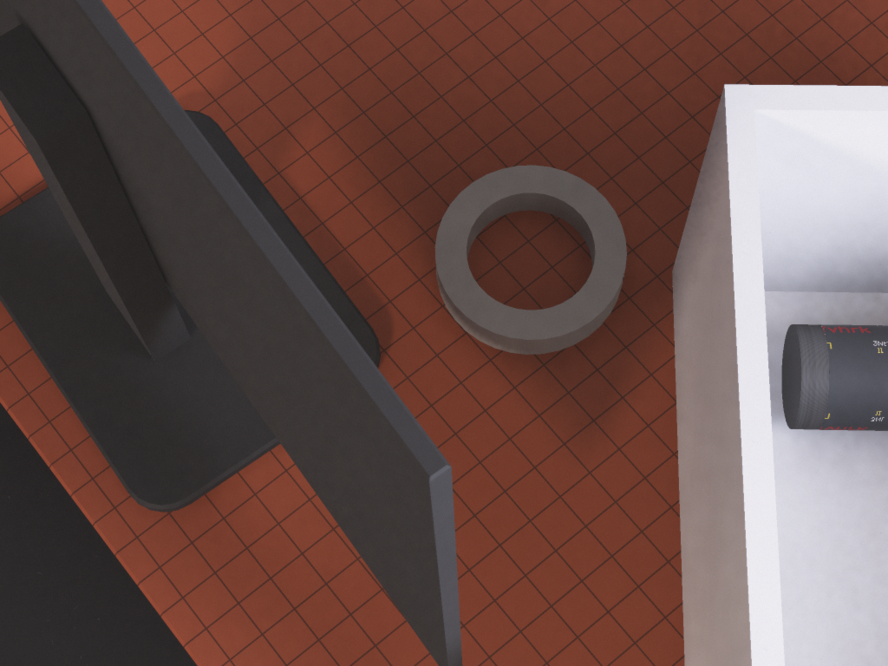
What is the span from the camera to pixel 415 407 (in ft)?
3.060

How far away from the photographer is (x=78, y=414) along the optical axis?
3.037 feet

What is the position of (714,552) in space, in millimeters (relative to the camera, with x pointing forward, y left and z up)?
(769, -130, -106)

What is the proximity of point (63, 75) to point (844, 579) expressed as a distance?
0.499 metres

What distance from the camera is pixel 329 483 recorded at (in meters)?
0.736

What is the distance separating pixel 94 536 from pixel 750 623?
44.50 inches

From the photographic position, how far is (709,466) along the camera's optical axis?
0.788 meters

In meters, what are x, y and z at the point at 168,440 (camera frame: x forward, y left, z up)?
(0.918, 0.158, -0.062)

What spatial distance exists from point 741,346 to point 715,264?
80mm

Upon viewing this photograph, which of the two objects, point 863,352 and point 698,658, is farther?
point 863,352

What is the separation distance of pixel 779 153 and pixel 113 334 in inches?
15.83

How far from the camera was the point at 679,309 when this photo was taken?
0.922 metres

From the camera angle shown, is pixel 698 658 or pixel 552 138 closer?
pixel 698 658

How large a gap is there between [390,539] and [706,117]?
0.451m

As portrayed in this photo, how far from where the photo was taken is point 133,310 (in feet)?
2.843

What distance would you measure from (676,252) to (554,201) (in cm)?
8.1

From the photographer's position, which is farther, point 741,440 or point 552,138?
point 552,138

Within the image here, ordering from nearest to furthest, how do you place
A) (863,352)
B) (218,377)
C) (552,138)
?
(863,352) < (218,377) < (552,138)

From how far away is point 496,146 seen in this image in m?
0.995

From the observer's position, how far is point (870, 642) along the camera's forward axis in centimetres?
87.4

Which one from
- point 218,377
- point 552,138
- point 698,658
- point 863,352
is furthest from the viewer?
point 552,138

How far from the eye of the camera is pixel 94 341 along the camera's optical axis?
0.941 meters

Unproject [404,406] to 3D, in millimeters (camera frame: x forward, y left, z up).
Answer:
(475, 12, -22)
